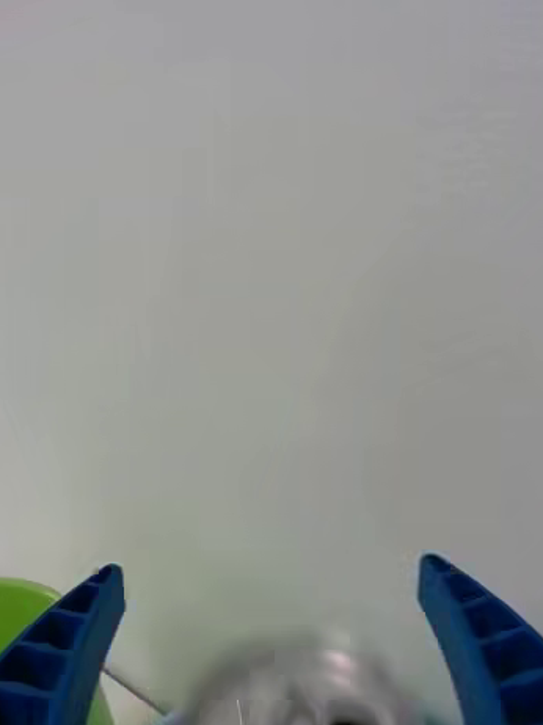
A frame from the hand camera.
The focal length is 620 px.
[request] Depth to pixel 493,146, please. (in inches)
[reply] ~6.7 inches
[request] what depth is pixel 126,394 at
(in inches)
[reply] ~12.6 inches
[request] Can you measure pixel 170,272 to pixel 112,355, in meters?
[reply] ~0.070 meters
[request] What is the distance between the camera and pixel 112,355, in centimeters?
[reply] ~31.4 centimeters
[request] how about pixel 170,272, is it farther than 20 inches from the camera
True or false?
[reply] False
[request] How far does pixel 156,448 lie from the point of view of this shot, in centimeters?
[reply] ~32.2 centimeters
